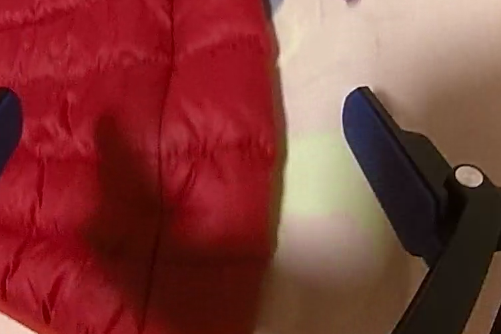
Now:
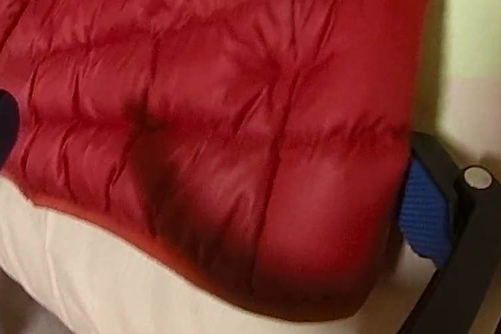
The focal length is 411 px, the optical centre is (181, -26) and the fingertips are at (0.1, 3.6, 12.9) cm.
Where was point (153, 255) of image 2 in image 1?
out of view
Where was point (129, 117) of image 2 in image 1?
[20, 228]
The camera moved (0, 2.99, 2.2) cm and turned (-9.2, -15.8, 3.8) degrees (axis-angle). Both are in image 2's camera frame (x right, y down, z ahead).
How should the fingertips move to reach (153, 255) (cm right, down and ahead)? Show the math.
Same point in image 1: out of view, so can't triangulate
Depth ≈ 11.3 cm
Right of the camera ≈ -0.9 cm
Down from the camera ≈ 9.4 cm
From the fingertips = (right, down, depth) - fingertips = (-0.9, 9.4, 11.3) - (0.1, 3.6, 12.9) = (-1.0, 5.8, -1.6) cm
If I closed now, would that point be between the fingertips? no
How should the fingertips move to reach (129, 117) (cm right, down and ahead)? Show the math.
Same point in image 1: (20, 228)
Lens distortion: too large to triangulate
Depth ≈ 13.5 cm
Right of the camera ≈ -1.8 cm
Down from the camera ≈ 5.0 cm
From the fingertips = (right, down, depth) - fingertips = (-1.8, 5.0, 13.5) - (0.1, 3.6, 12.9) = (-1.9, 1.4, 0.6) cm
If I closed now, would that point be between the fingertips? maybe
